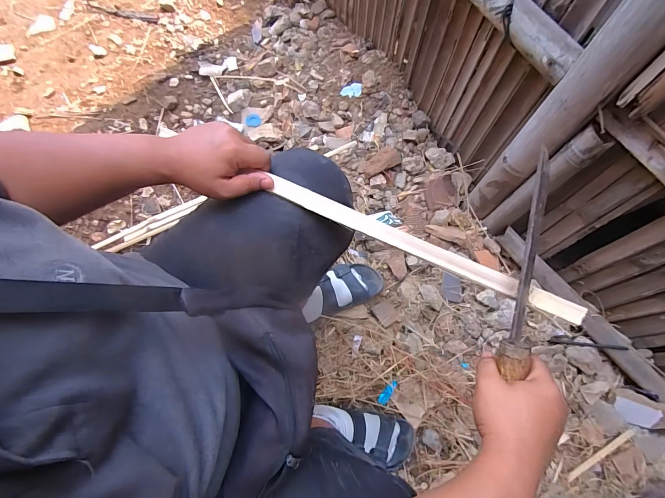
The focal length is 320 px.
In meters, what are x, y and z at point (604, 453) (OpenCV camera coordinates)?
(0.548, 0.413, 0.649)

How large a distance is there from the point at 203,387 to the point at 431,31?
0.88 m

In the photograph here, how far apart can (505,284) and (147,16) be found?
4.538ft

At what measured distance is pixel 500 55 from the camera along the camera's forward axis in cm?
64.5

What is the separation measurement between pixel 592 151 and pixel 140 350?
0.69m

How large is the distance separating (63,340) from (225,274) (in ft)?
0.70

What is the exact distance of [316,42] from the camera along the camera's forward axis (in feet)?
3.34

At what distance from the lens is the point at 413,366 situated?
0.69m

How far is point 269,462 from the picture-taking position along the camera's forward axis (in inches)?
13.10

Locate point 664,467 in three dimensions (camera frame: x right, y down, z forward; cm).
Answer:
(67.1, 44.2, 65.2)

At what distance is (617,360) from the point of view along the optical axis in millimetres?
682

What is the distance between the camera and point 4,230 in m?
0.22

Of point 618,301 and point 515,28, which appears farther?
point 618,301

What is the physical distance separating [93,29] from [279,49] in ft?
2.15

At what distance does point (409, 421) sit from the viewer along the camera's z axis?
71.0cm

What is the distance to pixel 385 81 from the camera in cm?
91.7

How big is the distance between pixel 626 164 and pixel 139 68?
1307mm

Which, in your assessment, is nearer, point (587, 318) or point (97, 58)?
point (587, 318)

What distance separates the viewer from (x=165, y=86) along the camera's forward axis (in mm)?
1016

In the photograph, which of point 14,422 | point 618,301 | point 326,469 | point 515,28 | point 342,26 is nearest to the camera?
point 14,422

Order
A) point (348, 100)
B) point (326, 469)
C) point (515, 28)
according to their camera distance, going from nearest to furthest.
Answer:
point (326, 469), point (515, 28), point (348, 100)

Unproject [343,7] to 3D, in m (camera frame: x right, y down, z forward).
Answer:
(0.035, -0.755, 1.006)

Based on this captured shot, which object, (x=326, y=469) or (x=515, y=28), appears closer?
(x=326, y=469)
